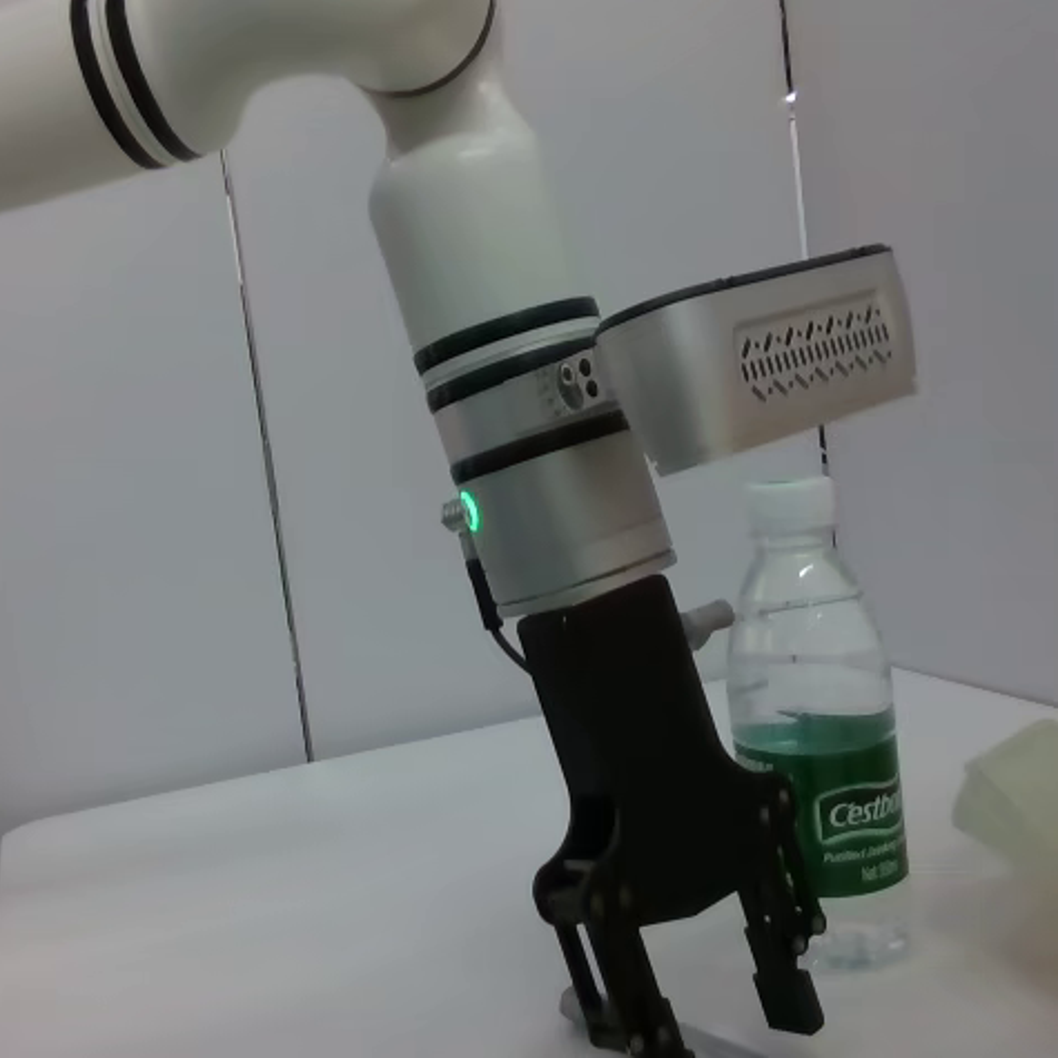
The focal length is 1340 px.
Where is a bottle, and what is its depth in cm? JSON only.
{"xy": [816, 727], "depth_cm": 48.0}
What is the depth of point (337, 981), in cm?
53.3
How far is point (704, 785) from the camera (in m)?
0.385
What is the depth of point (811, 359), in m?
0.356
